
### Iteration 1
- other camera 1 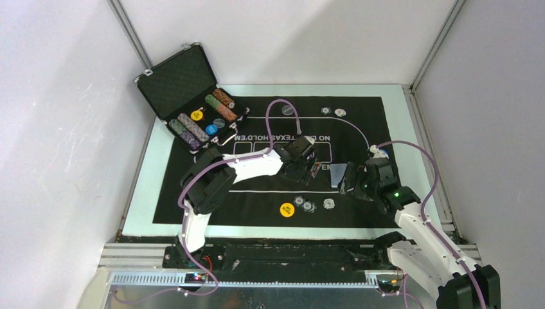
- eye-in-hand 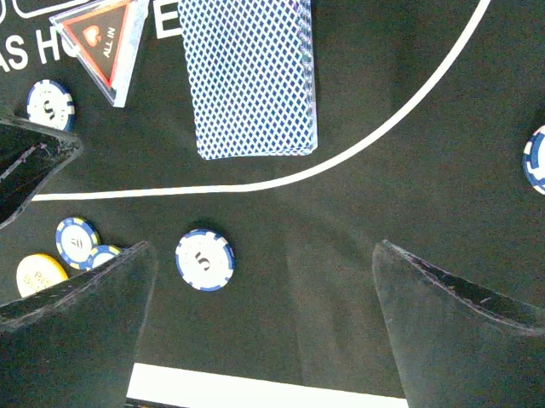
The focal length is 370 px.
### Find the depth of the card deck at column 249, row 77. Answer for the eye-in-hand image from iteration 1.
Roughly 18.8 centimeters.


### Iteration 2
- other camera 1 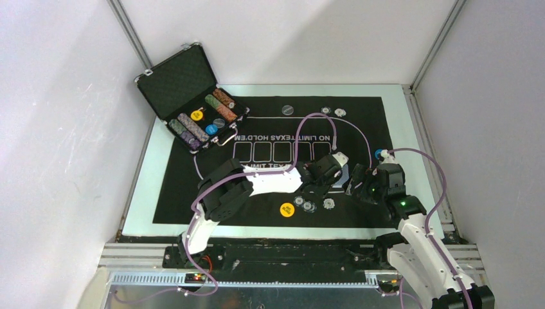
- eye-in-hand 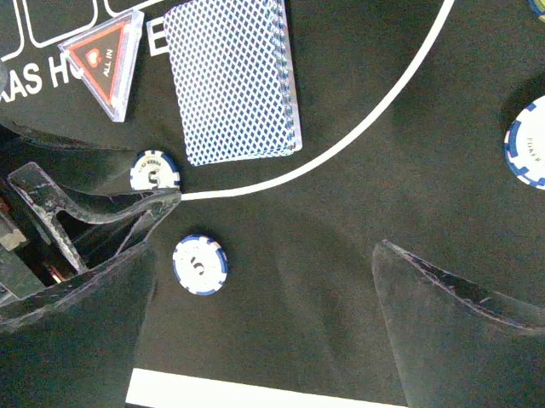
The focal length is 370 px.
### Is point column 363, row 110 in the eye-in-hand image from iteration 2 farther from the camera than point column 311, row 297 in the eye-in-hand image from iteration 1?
No.

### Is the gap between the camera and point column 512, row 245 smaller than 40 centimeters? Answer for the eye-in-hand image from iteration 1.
Yes.


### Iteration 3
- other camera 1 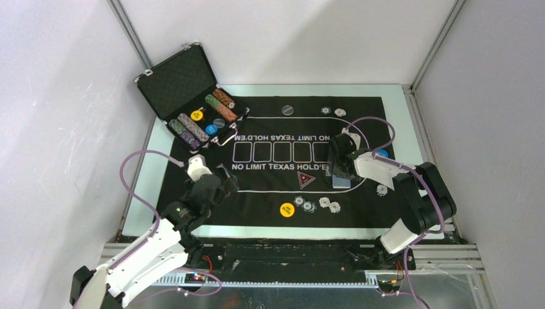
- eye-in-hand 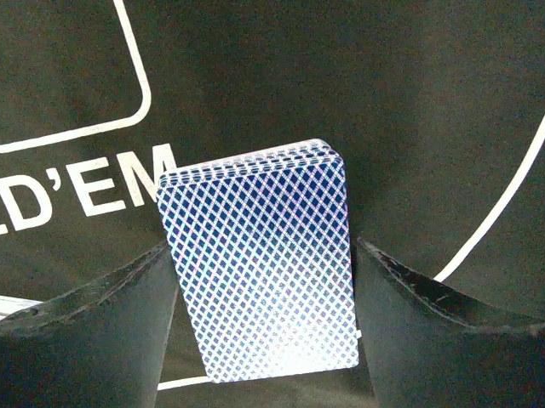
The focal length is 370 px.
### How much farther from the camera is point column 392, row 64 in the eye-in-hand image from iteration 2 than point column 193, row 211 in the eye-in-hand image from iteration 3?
5.9 centimeters.

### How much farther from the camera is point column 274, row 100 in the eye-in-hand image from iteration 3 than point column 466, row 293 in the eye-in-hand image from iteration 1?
4.2 centimeters.

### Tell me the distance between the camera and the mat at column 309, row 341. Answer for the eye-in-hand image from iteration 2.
Roughly 22.5 centimeters.

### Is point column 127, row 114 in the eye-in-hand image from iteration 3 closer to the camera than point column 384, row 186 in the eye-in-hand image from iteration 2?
Yes.

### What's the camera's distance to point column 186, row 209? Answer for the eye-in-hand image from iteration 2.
Roughly 24.4 centimeters.

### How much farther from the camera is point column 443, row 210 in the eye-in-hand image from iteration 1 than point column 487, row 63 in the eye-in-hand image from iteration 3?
6.2 centimeters.

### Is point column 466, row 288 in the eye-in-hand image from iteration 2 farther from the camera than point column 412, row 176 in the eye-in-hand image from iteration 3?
No.

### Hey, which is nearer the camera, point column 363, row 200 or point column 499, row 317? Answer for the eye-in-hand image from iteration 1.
Point column 499, row 317.

